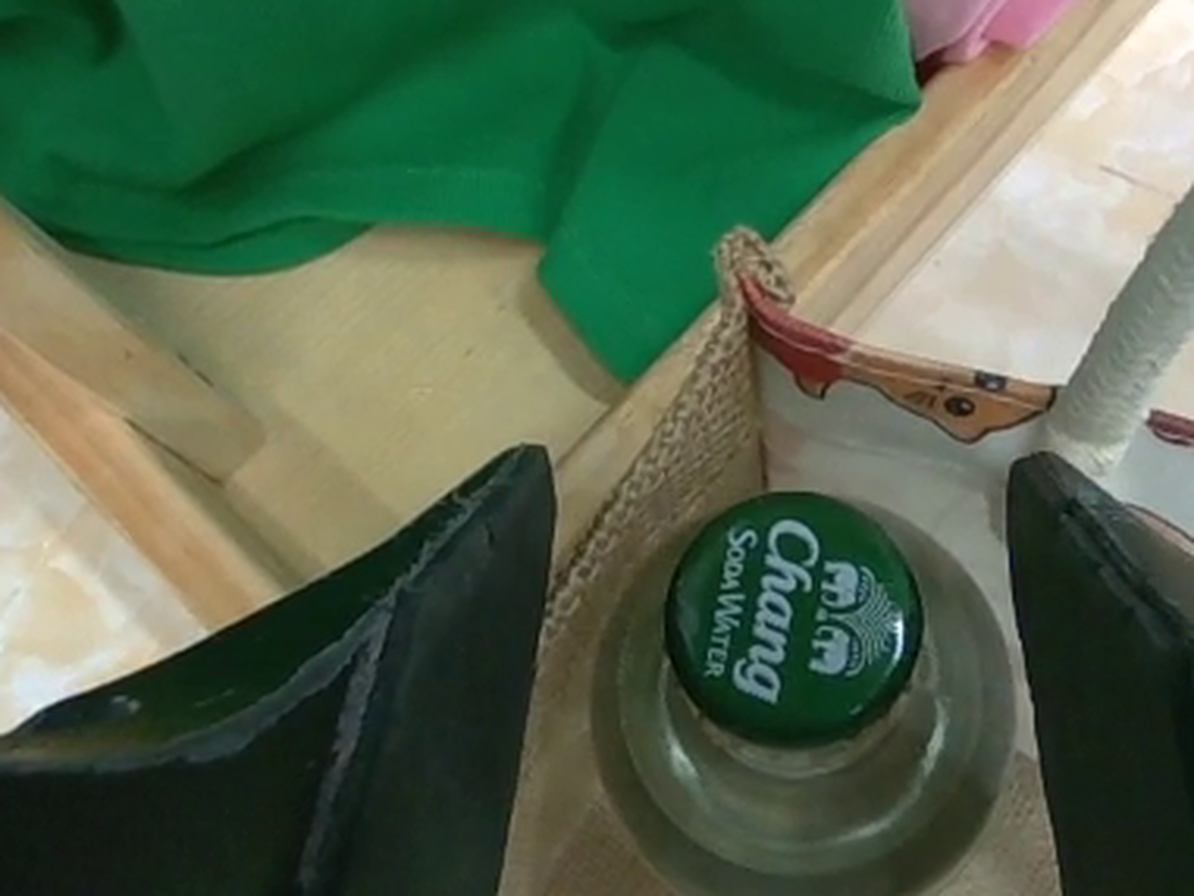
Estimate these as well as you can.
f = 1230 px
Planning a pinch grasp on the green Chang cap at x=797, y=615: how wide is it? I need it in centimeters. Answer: ~2.6 centimeters
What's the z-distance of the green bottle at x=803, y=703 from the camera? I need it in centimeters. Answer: ~12.1 centimeters
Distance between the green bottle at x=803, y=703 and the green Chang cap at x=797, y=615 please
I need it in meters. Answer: ~0.009 meters
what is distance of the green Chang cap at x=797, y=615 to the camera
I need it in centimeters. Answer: ~12.5 centimeters
